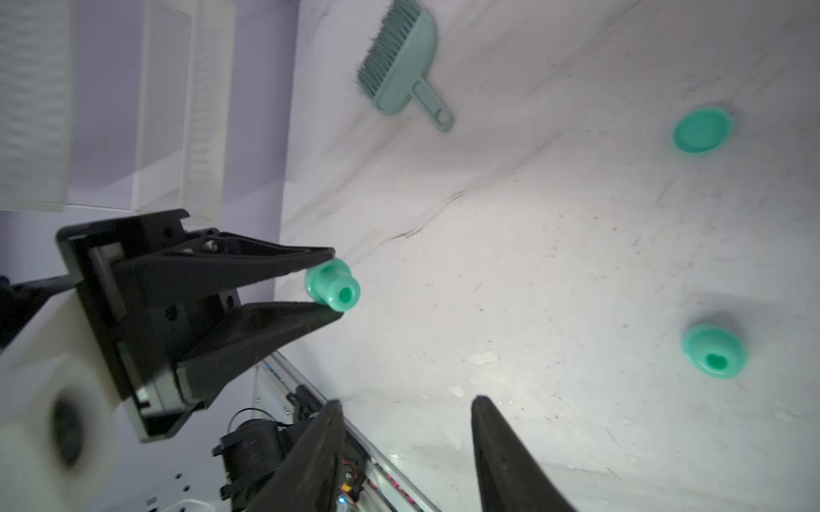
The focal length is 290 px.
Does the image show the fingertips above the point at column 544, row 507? Yes.
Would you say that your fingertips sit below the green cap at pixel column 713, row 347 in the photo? Yes.
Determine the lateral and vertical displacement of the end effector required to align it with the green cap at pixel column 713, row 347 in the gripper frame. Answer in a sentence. You'd move 16.8 centimetres to the right and 2.7 centimetres down.
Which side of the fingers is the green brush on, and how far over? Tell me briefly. Maybe 1.7 centimetres to the left.
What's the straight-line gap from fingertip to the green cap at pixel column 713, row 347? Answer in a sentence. Distance is 18.0 centimetres.
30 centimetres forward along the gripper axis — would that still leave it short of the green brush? yes
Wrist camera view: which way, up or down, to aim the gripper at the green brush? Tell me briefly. Direction: up.
